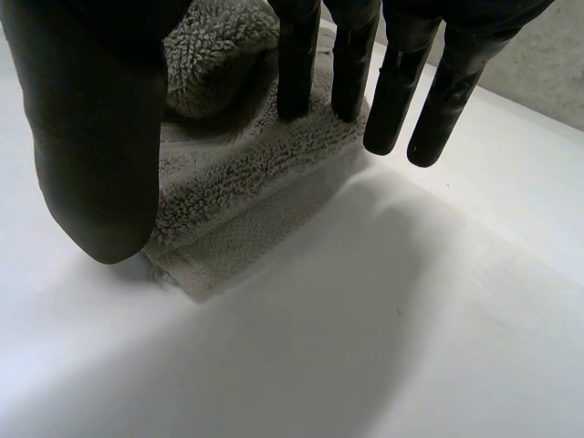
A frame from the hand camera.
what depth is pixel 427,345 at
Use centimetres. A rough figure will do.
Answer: 12 cm
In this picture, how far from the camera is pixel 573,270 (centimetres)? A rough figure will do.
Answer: 18 cm
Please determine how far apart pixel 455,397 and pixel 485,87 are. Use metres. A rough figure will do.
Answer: 0.67 m
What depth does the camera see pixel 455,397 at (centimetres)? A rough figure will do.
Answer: 11 cm
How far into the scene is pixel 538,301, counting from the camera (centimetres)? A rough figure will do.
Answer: 14 cm
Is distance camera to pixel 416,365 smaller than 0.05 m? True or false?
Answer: false
